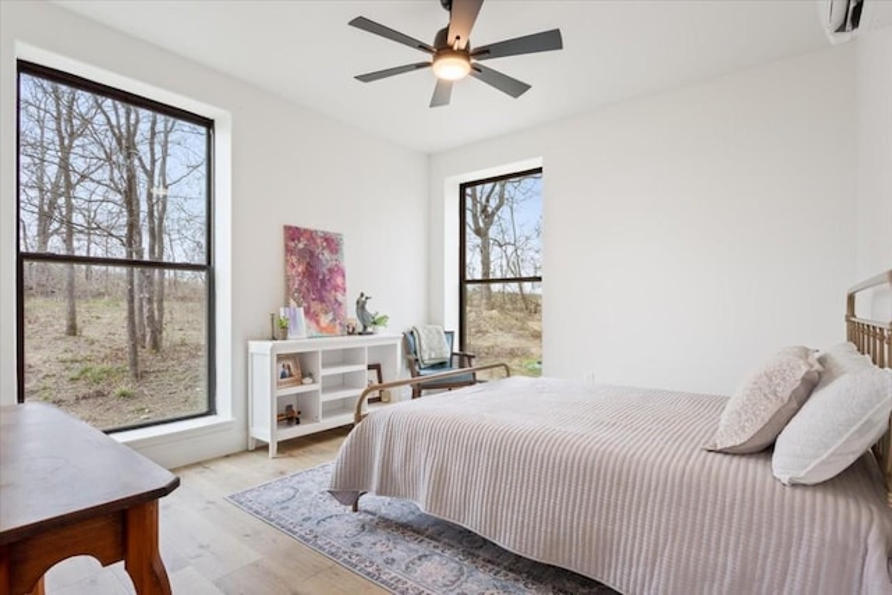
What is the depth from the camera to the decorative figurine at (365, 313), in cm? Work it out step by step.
Edges: (361, 292), (367, 333)
Actual span parallel to the image plane: about 37.7 cm
Apparent span = sqrt((367 - 361)^2 + (333 - 292)^2) = 41 px
Focal length: about 490 px
Distance = focal length * actual span / apparent span = 490 * 37.7 / 41 = 450.6 cm
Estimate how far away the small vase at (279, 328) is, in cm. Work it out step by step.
Edges: (279, 314), (279, 340)
Actual span parallel to the image plane: about 20.4 cm
Apparent span = 340 - 314 = 26 px
Distance = focal length * actual span / apparent span = 490 * 20.4 / 26 = 384.5 cm
